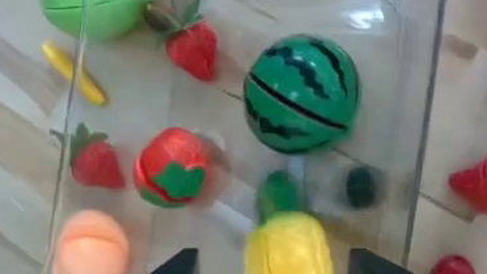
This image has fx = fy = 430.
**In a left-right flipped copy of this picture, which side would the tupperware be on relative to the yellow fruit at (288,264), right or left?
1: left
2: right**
1

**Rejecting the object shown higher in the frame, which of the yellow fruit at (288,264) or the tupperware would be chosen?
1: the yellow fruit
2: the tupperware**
1

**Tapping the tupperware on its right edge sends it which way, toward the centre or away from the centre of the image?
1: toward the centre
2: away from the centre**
1

